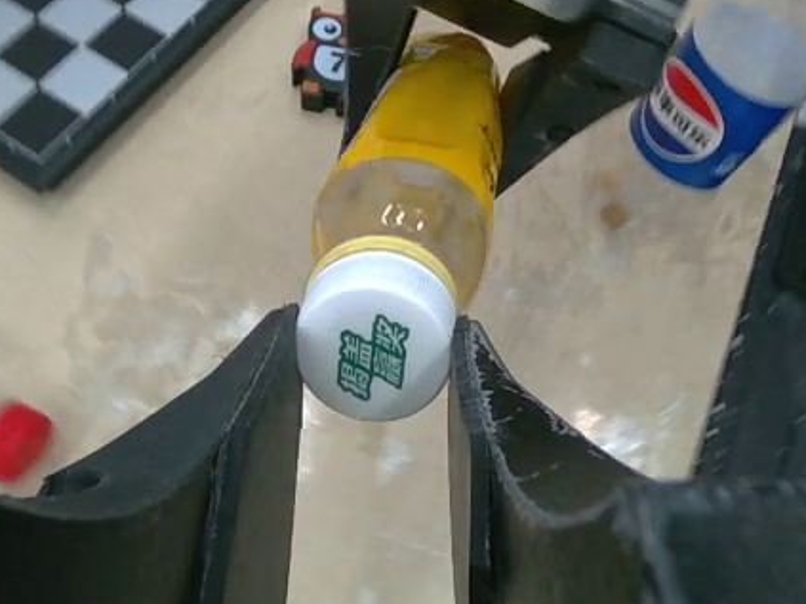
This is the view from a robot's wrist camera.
The distance between the camera and the white cap near <378, 315> comes out to 0.14 m.
From the end effector fingertips to the yellow bottle near <404, 210> it is 0.03 m.
